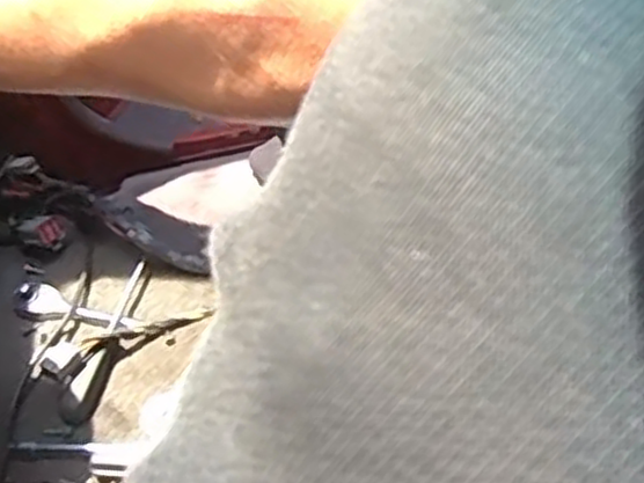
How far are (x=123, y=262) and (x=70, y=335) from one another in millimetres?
105

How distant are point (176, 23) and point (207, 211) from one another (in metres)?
0.711

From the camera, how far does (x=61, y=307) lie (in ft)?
2.675

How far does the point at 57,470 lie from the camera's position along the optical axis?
684 mm

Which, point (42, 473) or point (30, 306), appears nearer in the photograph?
point (42, 473)

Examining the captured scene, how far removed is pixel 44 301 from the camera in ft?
2.687

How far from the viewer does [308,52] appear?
0.199 m

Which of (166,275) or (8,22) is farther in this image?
(166,275)

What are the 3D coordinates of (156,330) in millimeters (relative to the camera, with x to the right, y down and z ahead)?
(-158, 85, 786)

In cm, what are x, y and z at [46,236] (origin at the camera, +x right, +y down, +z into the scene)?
(-28.4, -0.4, 86.4)

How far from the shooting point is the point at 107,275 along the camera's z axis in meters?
0.855

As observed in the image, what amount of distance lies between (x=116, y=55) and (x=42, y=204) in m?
0.736

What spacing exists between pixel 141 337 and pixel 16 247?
186mm

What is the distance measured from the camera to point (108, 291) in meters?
0.838

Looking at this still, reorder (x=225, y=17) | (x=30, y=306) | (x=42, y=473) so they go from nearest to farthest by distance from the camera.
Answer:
(x=225, y=17) → (x=42, y=473) → (x=30, y=306)

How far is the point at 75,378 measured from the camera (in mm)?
743

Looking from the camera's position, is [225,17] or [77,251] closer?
[225,17]

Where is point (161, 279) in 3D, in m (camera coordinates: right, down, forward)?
(-0.162, 0.039, 0.837)

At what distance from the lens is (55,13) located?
233 mm

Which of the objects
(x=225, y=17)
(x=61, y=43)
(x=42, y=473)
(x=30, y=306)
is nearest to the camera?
(x=225, y=17)

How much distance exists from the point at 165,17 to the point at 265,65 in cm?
3.0

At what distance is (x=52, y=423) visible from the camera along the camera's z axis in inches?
28.33

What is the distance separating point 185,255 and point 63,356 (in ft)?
0.530
